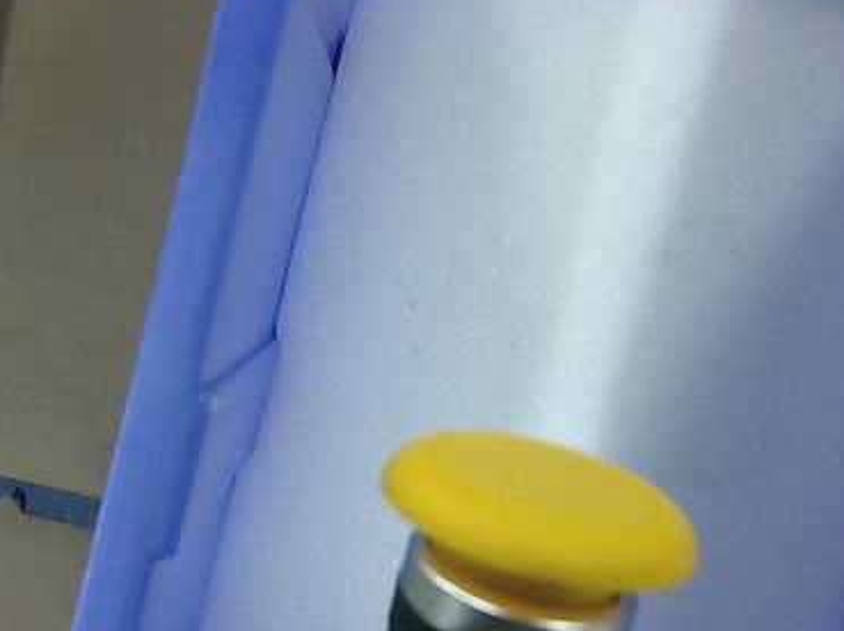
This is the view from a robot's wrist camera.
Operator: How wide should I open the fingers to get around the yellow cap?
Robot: 0.042 meters
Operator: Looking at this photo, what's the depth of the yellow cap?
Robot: 0.134 meters
